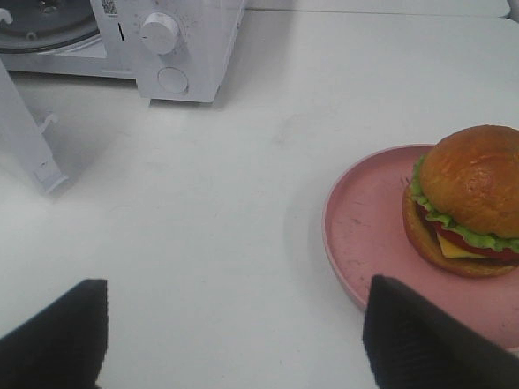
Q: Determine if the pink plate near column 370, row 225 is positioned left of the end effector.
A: No.
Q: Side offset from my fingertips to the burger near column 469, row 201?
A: Right by 167 millimetres.
